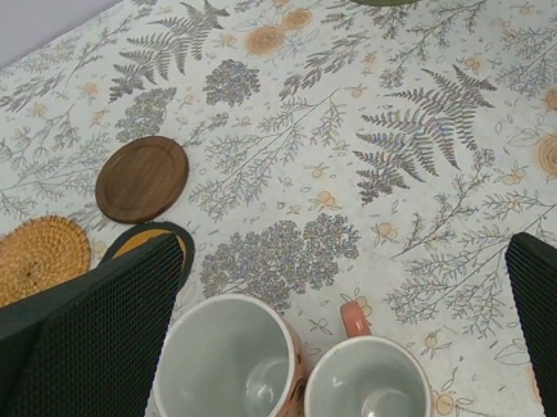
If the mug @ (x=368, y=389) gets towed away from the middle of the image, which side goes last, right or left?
left
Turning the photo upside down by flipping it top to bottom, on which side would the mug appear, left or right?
right
